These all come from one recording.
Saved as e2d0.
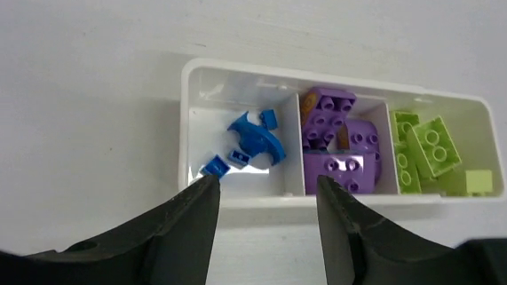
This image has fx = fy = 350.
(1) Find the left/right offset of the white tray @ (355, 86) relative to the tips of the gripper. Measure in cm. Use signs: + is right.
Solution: 6.1
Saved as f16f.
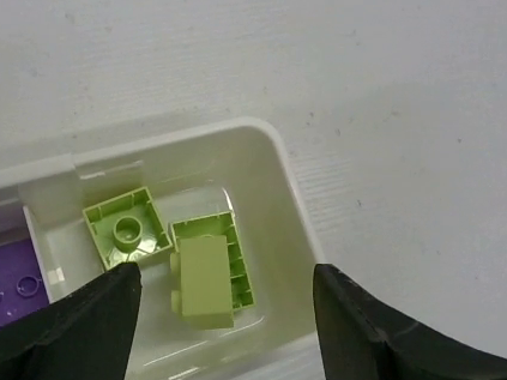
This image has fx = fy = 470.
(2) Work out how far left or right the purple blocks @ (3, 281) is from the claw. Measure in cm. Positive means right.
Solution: -9.7
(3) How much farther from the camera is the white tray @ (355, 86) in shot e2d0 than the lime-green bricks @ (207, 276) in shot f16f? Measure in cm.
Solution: 8.0
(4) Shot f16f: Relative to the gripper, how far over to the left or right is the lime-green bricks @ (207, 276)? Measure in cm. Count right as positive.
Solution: -1.2
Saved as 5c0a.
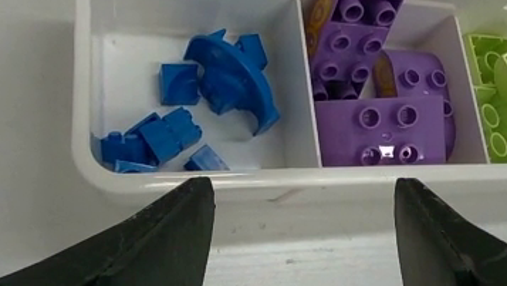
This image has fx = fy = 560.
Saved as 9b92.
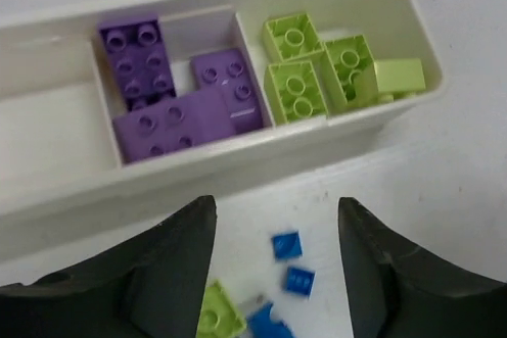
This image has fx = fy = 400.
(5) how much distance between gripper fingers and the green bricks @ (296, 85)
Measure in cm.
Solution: 13.0
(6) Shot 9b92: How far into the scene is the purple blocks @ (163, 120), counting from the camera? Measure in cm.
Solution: 20.6
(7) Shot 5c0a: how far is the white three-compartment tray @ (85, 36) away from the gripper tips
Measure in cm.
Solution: 9.3
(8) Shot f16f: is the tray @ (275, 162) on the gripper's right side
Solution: yep
